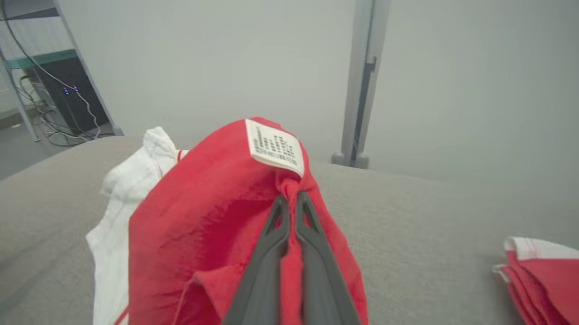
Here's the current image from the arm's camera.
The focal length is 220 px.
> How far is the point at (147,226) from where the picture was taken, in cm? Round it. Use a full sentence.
The range from the camera to the point at (147,226) is 13 centimetres.
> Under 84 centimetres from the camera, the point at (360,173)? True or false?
True.
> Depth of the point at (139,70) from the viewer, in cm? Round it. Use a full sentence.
From the viewpoint of this photo, the point at (139,70) is 77 centimetres away.
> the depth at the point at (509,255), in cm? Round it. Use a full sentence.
The range from the camera to the point at (509,255) is 20 centimetres.
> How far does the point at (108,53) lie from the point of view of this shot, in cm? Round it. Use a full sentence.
The photo places the point at (108,53) at a depth of 77 centimetres.
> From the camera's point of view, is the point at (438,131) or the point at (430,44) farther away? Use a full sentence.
Between the point at (430,44) and the point at (438,131), the object deeper in the scene is the point at (438,131).
